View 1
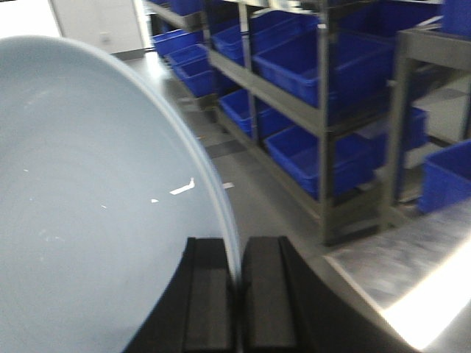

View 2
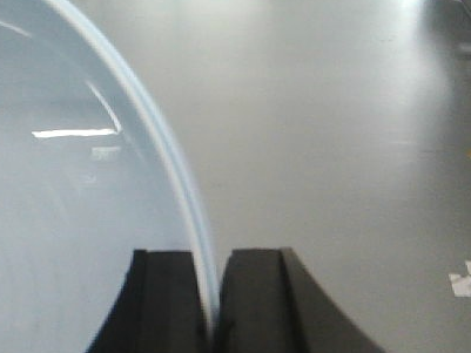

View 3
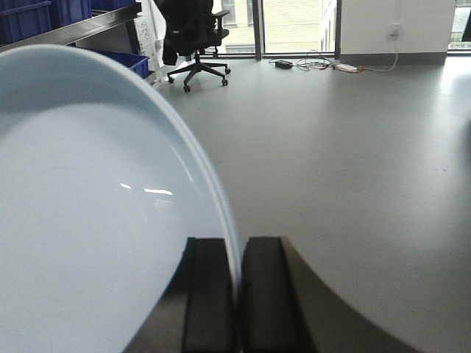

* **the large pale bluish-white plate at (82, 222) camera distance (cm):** 15.6
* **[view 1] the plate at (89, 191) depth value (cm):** 15.3
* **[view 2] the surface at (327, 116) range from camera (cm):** 214.4
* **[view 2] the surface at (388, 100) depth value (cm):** 221.2
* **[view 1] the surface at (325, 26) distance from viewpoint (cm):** 115.0
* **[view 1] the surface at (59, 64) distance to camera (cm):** 14.1
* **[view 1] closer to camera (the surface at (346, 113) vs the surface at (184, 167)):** surface at (184, 167)
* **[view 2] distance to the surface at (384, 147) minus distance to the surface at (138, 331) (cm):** 186.4
